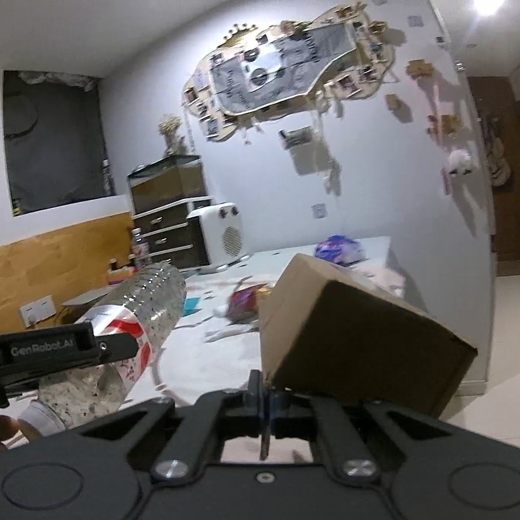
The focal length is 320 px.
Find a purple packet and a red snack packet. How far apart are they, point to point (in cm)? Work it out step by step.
Purple packet: at (336, 249), depth ≈ 82.3 cm
Red snack packet: at (246, 300), depth ≈ 53.3 cm
Offset across the image ≈ 25.5 cm
Depth offset = 82.3 − 53.3 = 29.0 cm
Total distance = √(offset across the image² + depth offset²) = √(25.5² + 29.0²) = 38.6 cm
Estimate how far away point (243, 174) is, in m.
1.307
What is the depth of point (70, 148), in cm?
132.2
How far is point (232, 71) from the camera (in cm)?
113.4
